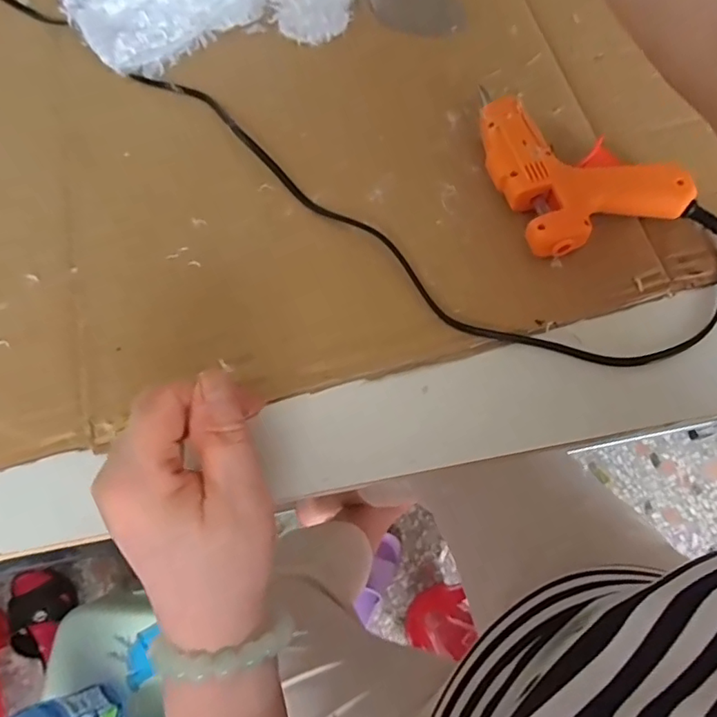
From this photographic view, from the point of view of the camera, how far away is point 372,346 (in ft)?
1.065

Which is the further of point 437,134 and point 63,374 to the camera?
point 437,134

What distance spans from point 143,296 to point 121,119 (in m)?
0.138

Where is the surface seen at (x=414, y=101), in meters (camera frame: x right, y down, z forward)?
(0.043, -0.186, 0.386)

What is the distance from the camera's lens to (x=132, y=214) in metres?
0.359

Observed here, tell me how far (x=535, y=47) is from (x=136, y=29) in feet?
0.937

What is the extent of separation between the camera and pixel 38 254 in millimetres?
353

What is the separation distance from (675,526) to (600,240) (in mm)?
886

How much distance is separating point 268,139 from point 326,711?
0.460 m

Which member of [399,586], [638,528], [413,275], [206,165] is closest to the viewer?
[413,275]

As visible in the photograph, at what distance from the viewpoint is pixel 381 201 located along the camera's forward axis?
345 mm

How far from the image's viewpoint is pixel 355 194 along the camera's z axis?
34.9cm

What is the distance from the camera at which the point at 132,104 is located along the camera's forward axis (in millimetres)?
392

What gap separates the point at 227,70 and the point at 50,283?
0.195 meters

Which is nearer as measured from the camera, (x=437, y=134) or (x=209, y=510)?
(x=209, y=510)

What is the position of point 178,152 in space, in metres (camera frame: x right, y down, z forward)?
(-0.114, -0.135, 0.372)

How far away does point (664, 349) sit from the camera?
1.005 ft

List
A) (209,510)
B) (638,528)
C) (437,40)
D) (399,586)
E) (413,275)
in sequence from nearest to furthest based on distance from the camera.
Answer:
(209,510) → (413,275) → (437,40) → (638,528) → (399,586)

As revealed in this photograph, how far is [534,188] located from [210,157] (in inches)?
8.27

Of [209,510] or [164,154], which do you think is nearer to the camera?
[209,510]

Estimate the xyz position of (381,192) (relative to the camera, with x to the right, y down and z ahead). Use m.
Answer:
(0.018, -0.107, 0.349)

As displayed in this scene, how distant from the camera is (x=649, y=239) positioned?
32.2cm

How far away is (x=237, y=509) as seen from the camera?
0.225 m
